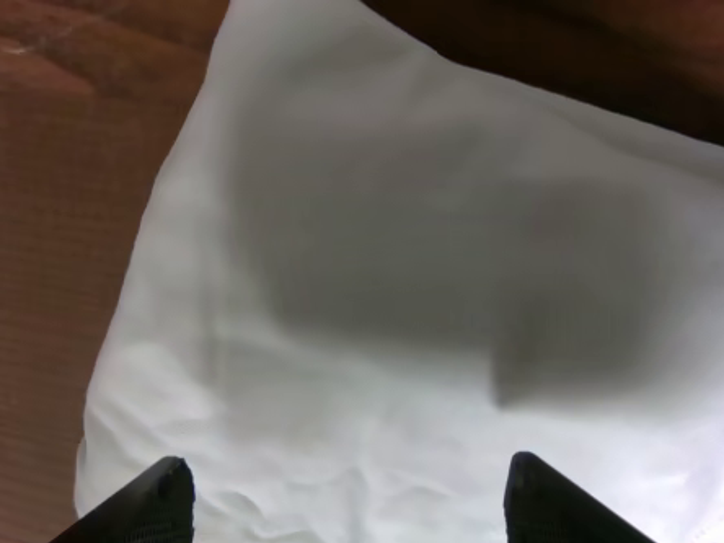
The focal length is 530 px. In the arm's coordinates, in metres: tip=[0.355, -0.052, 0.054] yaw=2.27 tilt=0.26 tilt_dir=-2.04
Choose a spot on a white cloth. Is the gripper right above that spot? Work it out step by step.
White cloth: pixel (465, 274)
Where the gripper would land: (351, 383)
Error right in the picture: about 0.028 m
Error up in the picture: about 0.030 m
Picture right, in the arm's axes = (cos(yaw), sin(yaw)) = (cos(2.27), sin(2.27)) = (-0.644, 0.765)
Picture up, in the arm's axes = (-sin(yaw), cos(yaw)) = (-0.765, -0.644)
Move = error right * picture right + error up * picture up = 0.028 * (-0.644, 0.765) + 0.030 * (-0.765, -0.644) = (-0.041, 0.002) m
New position = tip + move = (0.355, -0.052) + (-0.041, 0.002) = (0.314, -0.050) m
Length of the move = sqrt((-0.041)^2 + 0.002^2) = 0.041 m
Lined up (within 0.02 m)? 0.041 >= 0.02, so no
